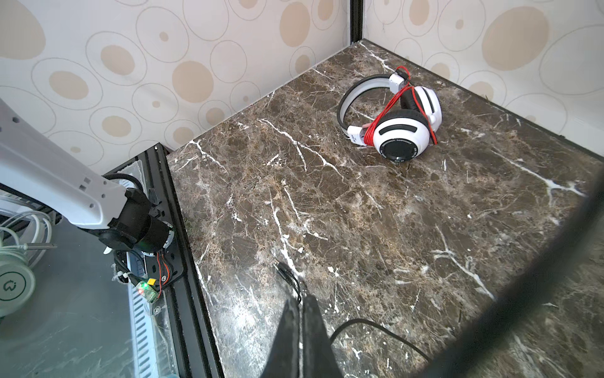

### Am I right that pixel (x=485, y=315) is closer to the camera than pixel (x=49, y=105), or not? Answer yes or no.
yes

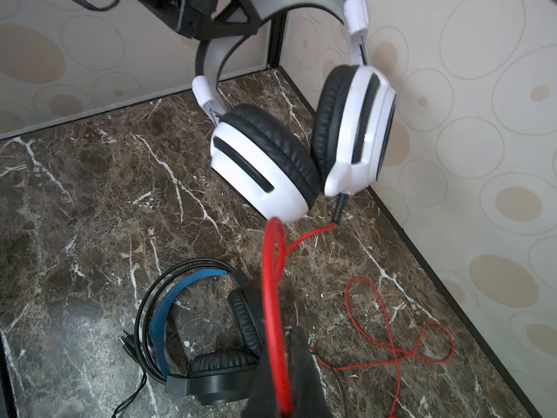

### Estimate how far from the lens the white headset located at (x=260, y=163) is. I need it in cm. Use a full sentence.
As far as I can tell, the white headset located at (x=260, y=163) is 15.9 cm from the camera.

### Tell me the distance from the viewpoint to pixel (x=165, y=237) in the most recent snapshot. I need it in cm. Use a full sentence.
The range from the camera to pixel (x=165, y=237) in the most recent snapshot is 45.8 cm.

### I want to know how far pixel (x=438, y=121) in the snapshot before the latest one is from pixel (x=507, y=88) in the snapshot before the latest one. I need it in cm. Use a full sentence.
The straight-line distance between pixel (x=438, y=121) in the snapshot before the latest one and pixel (x=507, y=88) in the snapshot before the latest one is 22.0 cm.

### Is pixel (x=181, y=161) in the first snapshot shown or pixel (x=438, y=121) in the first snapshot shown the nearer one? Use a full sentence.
Depth-wise, of pixel (x=181, y=161) in the first snapshot shown and pixel (x=438, y=121) in the first snapshot shown, the nearer is pixel (x=438, y=121) in the first snapshot shown.

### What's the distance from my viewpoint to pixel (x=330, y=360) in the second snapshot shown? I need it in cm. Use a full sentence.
The camera depth at pixel (x=330, y=360) in the second snapshot shown is 42.0 cm.

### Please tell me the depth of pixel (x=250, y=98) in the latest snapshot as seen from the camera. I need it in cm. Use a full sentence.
The camera sees pixel (x=250, y=98) in the latest snapshot at a depth of 63.5 cm.

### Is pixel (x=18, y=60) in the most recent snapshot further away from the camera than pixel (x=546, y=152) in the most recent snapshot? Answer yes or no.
yes

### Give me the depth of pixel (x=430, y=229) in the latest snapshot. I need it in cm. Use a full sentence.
Pixel (x=430, y=229) in the latest snapshot lies at roughly 51.8 cm from the camera.

